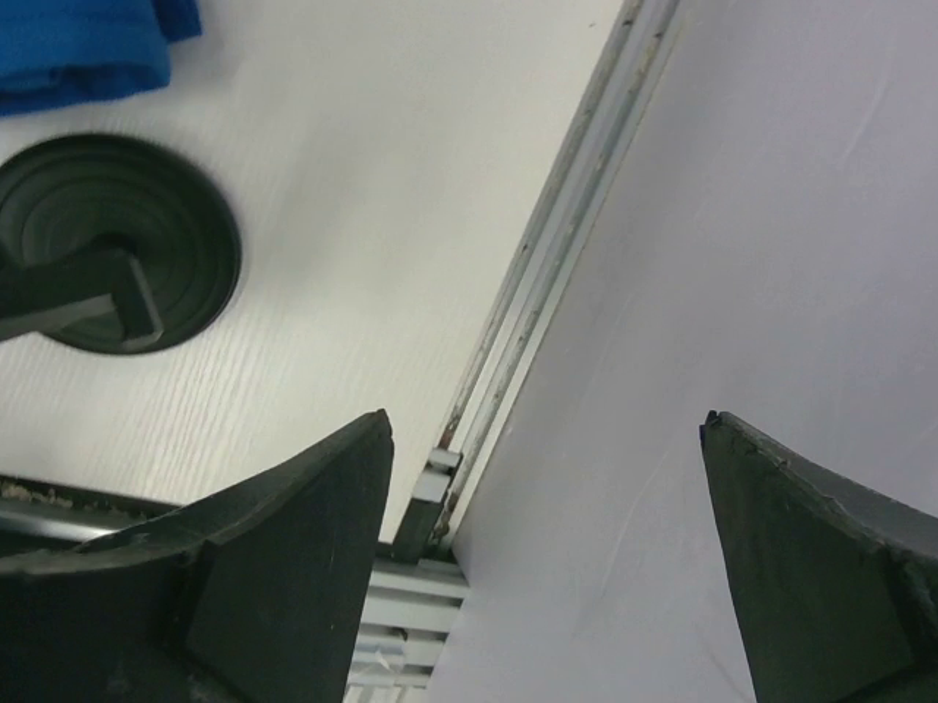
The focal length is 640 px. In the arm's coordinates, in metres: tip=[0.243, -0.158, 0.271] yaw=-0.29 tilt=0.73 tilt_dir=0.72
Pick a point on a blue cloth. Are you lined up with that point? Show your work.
Blue cloth: at (32, 54)
Going straight down, the gripper lands at: (360, 270)
Error right in the picture ≈ -0.125 m
Error up in the picture ≈ 0.101 m
Picture right, in the arm's axes = (cos(yaw), sin(yaw)) = (cos(-0.29), sin(-0.29)) = (0.958, -0.286)
Picture up, in the arm's axes = (-sin(yaw), cos(yaw)) = (0.286, 0.958)
Move = error right × picture right + error up × picture up = -0.125 × (0.958, -0.286) + 0.101 × (0.286, 0.958) = (-0.091, 0.133) m
Goal = tip + move = (0.243, -0.158) + (-0.091, 0.133) = (0.152, -0.025) m
Length of the move = √((-0.091)² + 0.133²) = 0.161 m
Lined up (within 0.02 m)? 0.161 ≥ 0.02, so no
